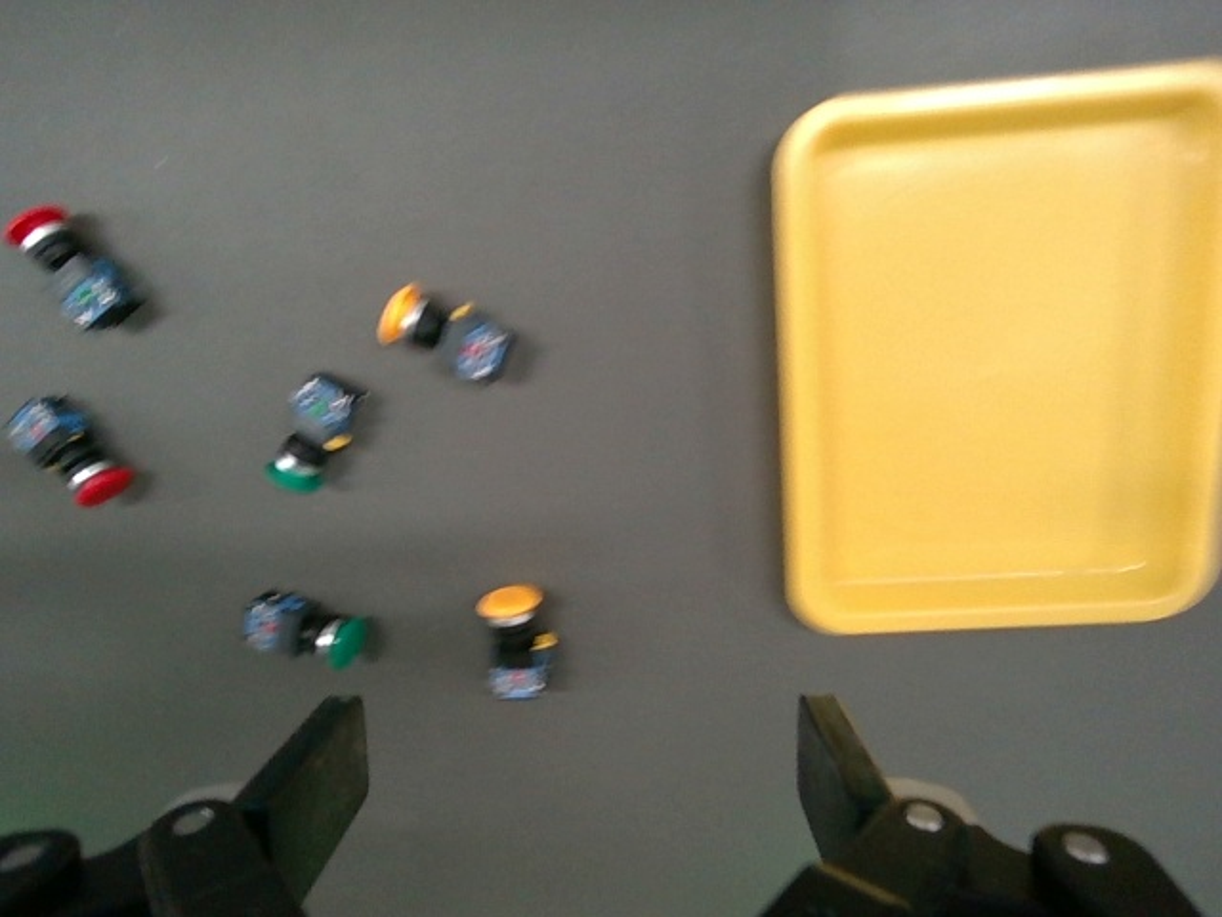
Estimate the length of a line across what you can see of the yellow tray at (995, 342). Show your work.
Physical span ≈ 33.6 cm
Edge pixels: (994, 82), (1012, 628)
Span in pixels = sqrt((1012 - 994)^2 + (628 - 82)^2) = 546 px
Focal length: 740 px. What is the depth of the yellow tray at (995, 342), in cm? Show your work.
Depth = focal length * physical span / span in pixels = 740 * 33.6 / 546 = 45.5 cm
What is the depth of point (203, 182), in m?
0.49
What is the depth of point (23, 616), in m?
0.58
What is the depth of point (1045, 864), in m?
0.09
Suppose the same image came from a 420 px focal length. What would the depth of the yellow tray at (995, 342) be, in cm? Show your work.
Depth = focal length * physical span / span in pixels = 420 * 33.6 / 546 = 25.8 cm
